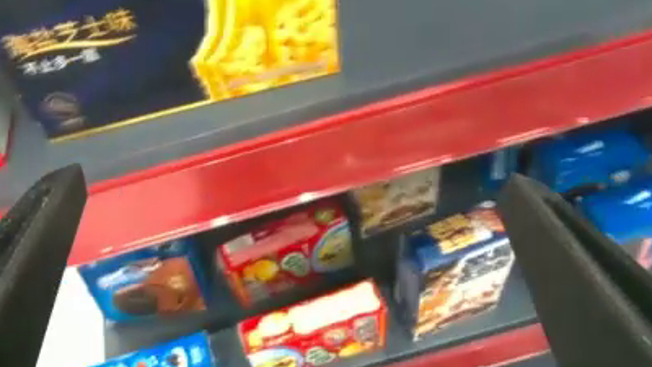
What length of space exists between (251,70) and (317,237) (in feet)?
1.141

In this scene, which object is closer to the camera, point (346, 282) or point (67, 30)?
point (67, 30)

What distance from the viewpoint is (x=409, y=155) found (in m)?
0.293

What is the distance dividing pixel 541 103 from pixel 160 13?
7.74 inches

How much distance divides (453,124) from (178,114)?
0.463 ft

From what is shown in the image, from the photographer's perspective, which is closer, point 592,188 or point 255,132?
point 255,132

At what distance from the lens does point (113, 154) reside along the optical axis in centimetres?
25.9

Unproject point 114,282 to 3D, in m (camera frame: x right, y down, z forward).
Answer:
(-0.238, 0.112, 0.578)

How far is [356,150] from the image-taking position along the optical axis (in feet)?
0.925

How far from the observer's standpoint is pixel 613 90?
1.022 ft

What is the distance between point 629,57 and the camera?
303 millimetres

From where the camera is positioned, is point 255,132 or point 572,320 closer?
point 572,320

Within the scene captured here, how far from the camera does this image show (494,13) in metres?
0.300

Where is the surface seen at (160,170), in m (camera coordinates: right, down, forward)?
(-0.082, -0.006, 0.260)

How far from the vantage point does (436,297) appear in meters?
0.540

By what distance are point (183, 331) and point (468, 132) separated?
44.7 cm

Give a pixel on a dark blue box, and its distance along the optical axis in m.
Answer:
[136,17], 0.229 m

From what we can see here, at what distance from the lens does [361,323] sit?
550mm
